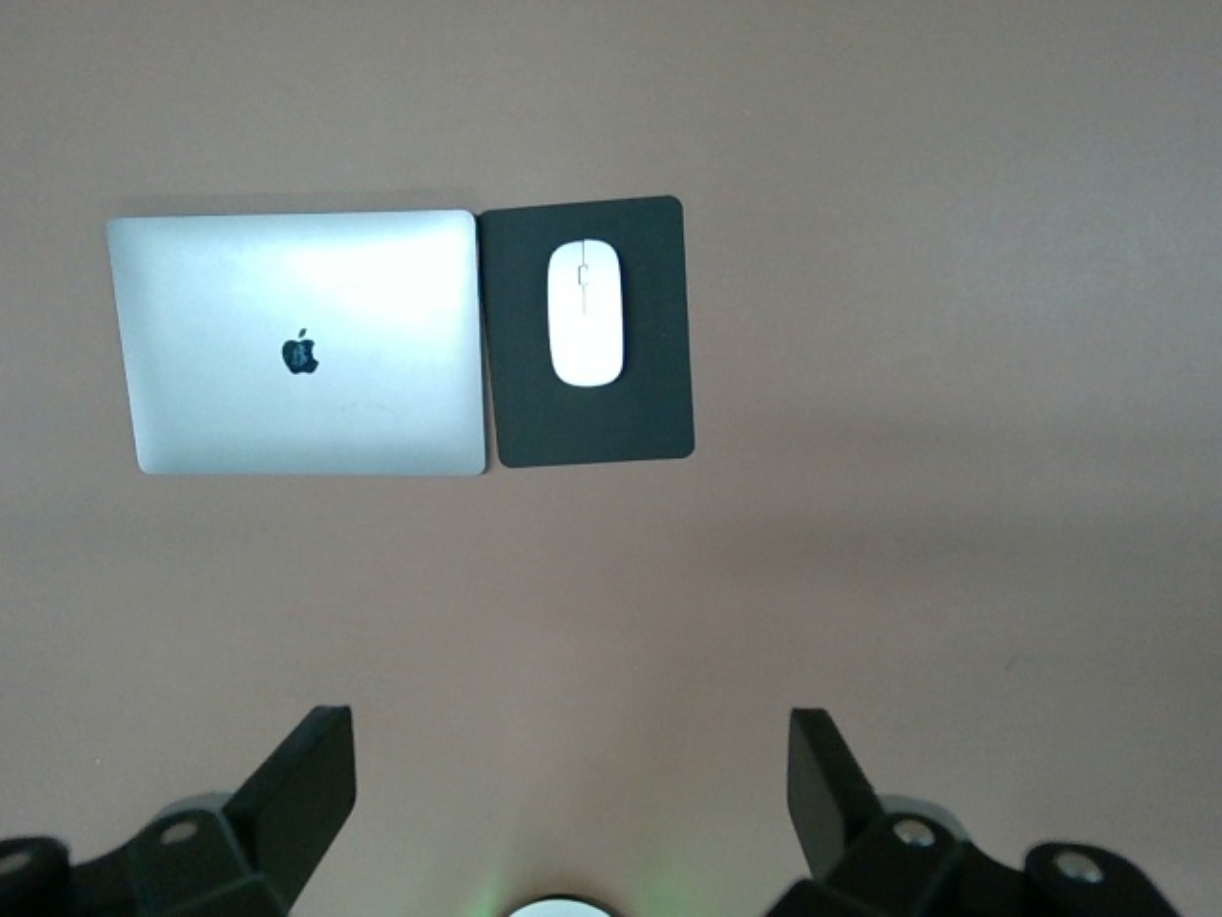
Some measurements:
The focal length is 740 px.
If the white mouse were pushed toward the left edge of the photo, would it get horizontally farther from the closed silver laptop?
no
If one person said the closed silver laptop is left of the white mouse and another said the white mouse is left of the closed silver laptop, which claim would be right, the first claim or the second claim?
the first claim
